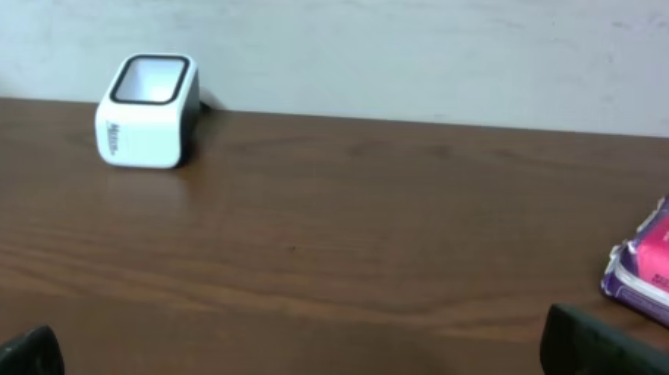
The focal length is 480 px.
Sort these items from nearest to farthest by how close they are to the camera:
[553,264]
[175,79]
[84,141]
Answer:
[553,264], [175,79], [84,141]

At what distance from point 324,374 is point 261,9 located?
1.370 ft

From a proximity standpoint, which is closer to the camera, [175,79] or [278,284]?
[278,284]

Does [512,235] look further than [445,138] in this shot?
No

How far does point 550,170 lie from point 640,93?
0.551 feet

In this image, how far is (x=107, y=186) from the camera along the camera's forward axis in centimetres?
44.5

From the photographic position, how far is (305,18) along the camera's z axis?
54.9 cm

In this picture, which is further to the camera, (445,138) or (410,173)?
(445,138)

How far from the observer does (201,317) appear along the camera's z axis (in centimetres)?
31.6

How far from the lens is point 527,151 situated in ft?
1.865

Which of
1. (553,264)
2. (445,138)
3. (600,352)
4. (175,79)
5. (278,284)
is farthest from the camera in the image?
(445,138)

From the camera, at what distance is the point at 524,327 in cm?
33.4

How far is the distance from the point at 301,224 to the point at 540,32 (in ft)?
1.175

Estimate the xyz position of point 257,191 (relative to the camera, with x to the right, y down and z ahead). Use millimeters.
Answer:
(-75, 4, 456)

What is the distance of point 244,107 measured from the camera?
0.612 metres

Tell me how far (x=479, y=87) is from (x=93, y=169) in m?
0.450

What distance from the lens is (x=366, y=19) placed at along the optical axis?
1.800 ft

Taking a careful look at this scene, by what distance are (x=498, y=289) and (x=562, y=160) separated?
0.840 feet

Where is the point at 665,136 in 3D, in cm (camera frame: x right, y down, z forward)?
(40.2, -6.2, 61.8)

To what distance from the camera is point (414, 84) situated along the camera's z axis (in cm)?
58.9

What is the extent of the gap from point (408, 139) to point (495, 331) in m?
0.290

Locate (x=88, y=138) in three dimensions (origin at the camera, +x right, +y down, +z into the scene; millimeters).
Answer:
(-285, -57, 527)

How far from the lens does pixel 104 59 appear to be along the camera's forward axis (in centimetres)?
58.1
